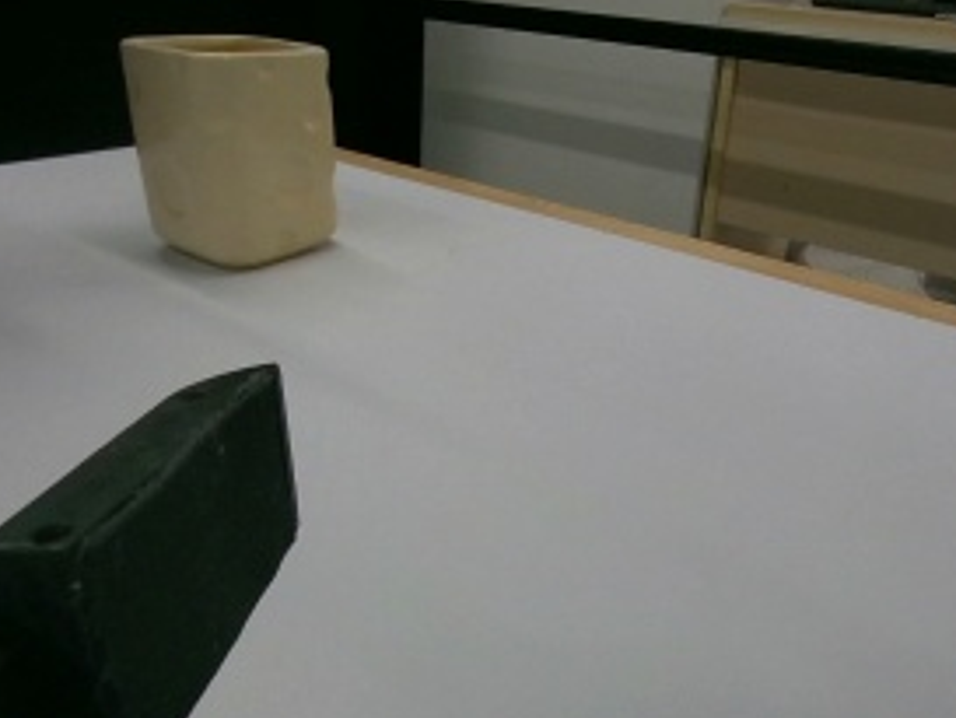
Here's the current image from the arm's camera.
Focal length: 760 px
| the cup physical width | 98 mm. |
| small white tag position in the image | Not in the image. |
